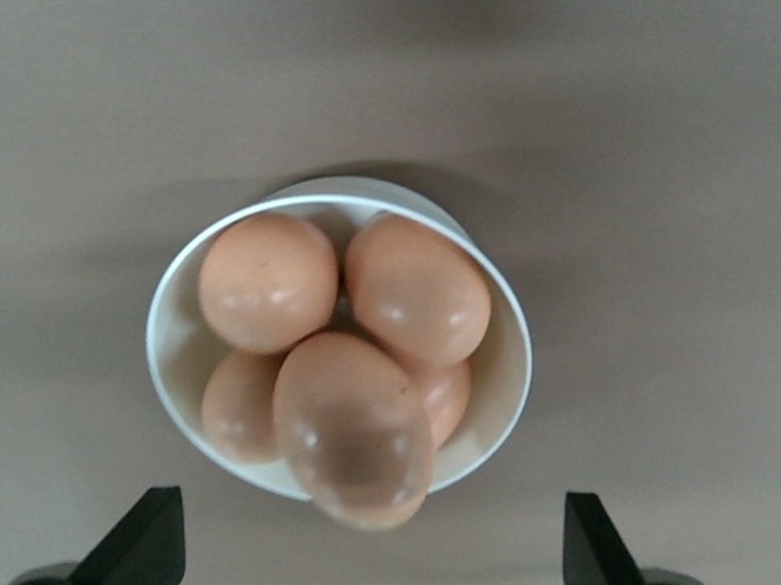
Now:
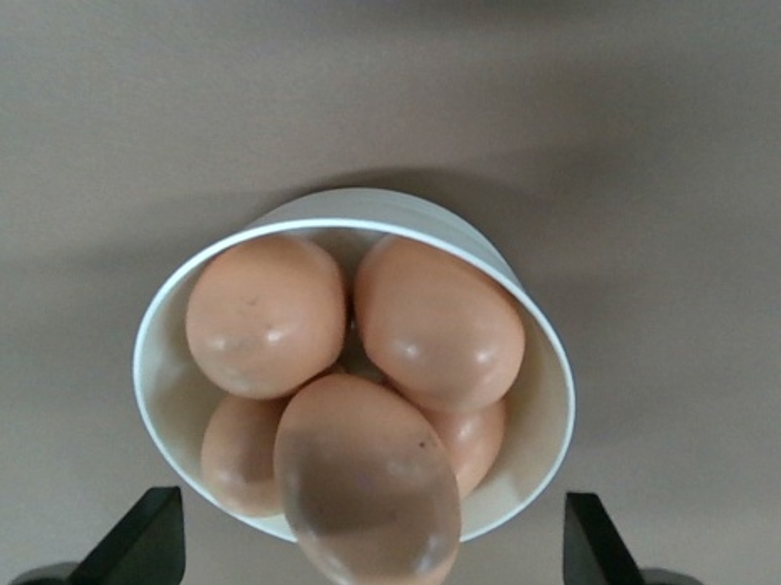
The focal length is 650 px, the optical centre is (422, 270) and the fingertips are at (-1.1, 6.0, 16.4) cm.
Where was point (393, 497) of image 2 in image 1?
[376, 436]
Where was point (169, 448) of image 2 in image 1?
[174, 404]
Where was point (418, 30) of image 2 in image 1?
[405, 46]
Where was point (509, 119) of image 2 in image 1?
[479, 123]
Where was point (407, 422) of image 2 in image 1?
[389, 373]
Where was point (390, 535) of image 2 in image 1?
[373, 468]
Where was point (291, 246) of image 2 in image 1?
[293, 223]
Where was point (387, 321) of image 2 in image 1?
[375, 287]
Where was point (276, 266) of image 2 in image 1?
[281, 237]
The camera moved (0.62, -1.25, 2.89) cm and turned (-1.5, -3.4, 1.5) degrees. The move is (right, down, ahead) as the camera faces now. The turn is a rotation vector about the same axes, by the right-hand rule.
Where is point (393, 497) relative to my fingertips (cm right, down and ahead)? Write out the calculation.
In image 1: (376, 436)
Lens distortion: small
Corrected for the turn = (376, 436) rotated by (1.5, 3.4, -1.5) degrees = (419, 418)
Shift in y = 418 - 497 = -79 px
Pixels from centre = 418 - 270 = 148 px
Depth = (focal length * move down - pixels from centre * move ahead) / shift = (650 * (-1.25) - 148 * 2.89) / (-79) = (-812.5 - 427.72) / (-79) = -1240.22 / (-79) = 15.7 cm
Right of the camera = (x - centre x) * depth / focal length = (393 - 422) * 15.7 / 650 = -0.7 cm
Down from the camera = (y - centre y) * depth / focal length = (497 - 270) * 15.7 / 650 = 5.5 cm
Offset = (right, down, depth) - fingertips = (-0.7, 5.5, 15.7) - (-1.1, 6.0, 16.4) = (0.4, -0.5, -0.7) cm
Between the fingers? yes
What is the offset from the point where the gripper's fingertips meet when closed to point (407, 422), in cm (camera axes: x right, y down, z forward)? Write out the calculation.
In image 1: (389, 373)
Lens distortion: small
Corrected for the turn = (389, 373) rotated by (1.5, 3.4, -1.5) degrees = (430, 356)
Shift in y = 356 - 422 = -66 px
Pixels from centre = 356 - 270 = 86 px
Depth = (focal length * move down - pixels from centre * move ahead) / shift = (650 * (-1.25) - 86 * 2.89) / (-66) = (-812.5 - 248.54) / (-66) = -1061.04 / (-66) = 16.1 cm
Right of the camera = (x - centre x) * depth / focal length = (407 - 422) * 16.1 / 650 = -0.4 cm
Down from the camera = (y - centre y) * depth / focal length = (422 - 270) * 16.1 / 650 = 3.8 cm
Offset = (right, down, depth) - fingertips = (-0.4, 3.8, 16.1) - (-1.1, 6.0, 16.4) = (0.7, -2.2, -0.3) cm
Between the fingers? no
